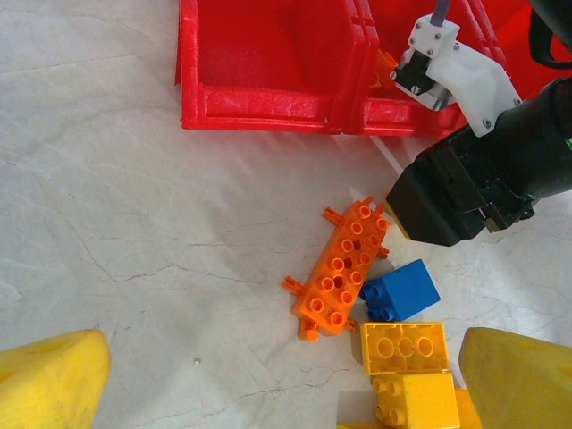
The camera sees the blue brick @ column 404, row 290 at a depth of 23.6 centimetres.
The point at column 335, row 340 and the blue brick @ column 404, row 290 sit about 5.8 centimetres from each other.
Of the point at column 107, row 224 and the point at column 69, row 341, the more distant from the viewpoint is the point at column 107, row 224.
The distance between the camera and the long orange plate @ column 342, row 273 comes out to 24.1 centimetres.
